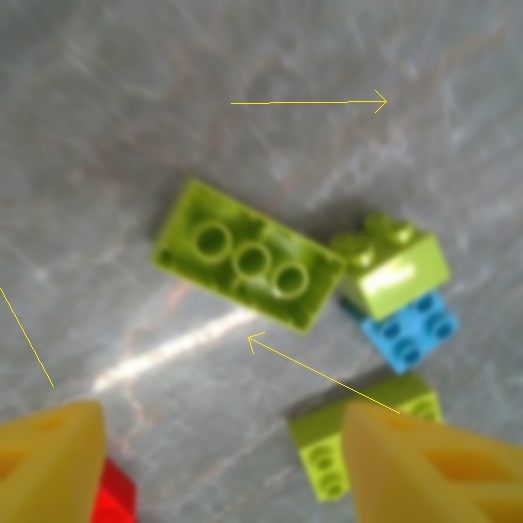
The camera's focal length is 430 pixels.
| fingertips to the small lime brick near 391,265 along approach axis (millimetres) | 63 |
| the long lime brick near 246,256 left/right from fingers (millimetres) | 8 right |
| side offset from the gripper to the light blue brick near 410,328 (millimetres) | 74 right |
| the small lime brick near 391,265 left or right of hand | right |
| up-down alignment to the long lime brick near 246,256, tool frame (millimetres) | 7 up |
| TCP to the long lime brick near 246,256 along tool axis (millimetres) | 71 |
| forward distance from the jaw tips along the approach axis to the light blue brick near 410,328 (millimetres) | 72 |
